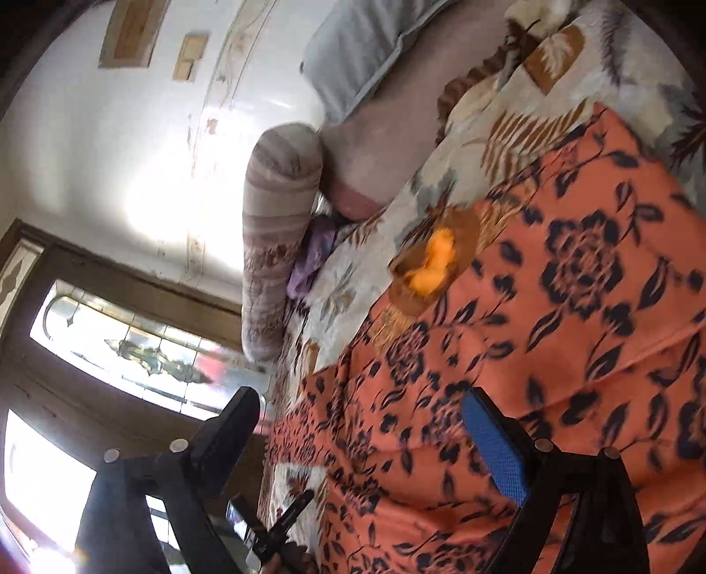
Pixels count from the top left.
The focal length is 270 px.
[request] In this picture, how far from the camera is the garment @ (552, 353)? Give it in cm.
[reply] about 14.0 centimeters
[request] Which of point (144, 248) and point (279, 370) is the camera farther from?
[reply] point (144, 248)
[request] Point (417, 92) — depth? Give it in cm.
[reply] about 33.4 centimeters
